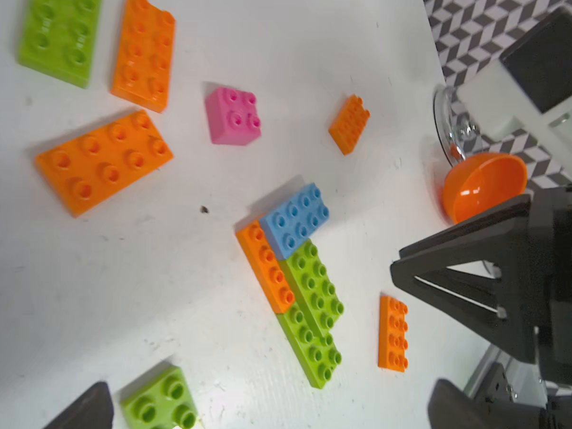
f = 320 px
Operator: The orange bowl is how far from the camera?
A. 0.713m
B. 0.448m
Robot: B. 0.448m
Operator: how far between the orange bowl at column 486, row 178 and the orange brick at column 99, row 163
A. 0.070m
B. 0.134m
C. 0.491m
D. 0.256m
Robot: C. 0.491m
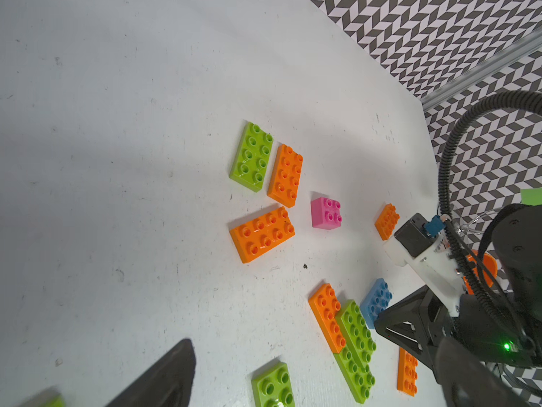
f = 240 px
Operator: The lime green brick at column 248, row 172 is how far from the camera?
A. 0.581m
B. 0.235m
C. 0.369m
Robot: B. 0.235m
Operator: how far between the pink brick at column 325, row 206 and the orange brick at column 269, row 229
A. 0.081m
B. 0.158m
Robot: A. 0.081m
